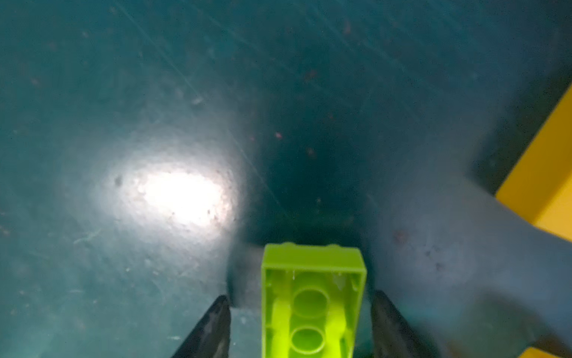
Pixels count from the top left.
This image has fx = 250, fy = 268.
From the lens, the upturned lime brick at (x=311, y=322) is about 89 mm away.
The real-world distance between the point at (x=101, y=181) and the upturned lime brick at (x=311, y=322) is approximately 83 mm.
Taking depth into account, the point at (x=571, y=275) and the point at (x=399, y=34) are 107 mm apart.
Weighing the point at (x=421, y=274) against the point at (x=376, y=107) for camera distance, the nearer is the point at (x=376, y=107).
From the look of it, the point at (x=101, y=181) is 85 mm from the camera.
